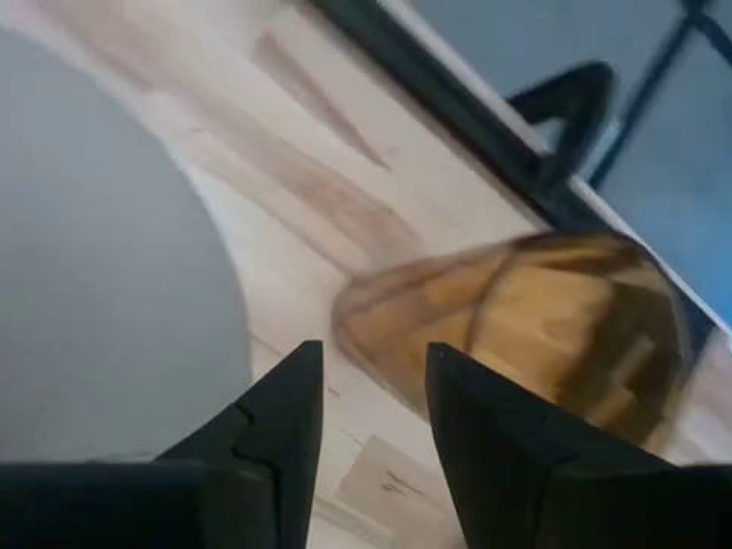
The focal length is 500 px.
What distance separates the spot at pixel x=20, y=40 from the cup at x=528, y=336? Answer in a sentence.
Answer:
The actual distance between the spot at pixel x=20, y=40 and the cup at x=528, y=336 is close to 12.8 in.
Farther one, the spot at pixel x=310, y=484 or the spot at pixel x=288, y=348? Answer in a sentence.
Answer:
From the camera's viewpoint, the farther of the spot at pixel x=310, y=484 and the spot at pixel x=288, y=348 is the spot at pixel x=288, y=348.
How much distance lies between the spot at pixel x=298, y=144 and the spot at pixel x=288, y=348, point to point? Answer in a sentence.
Answer:
As the crow flies, the spot at pixel x=298, y=144 to the spot at pixel x=288, y=348 is 4.5 in.
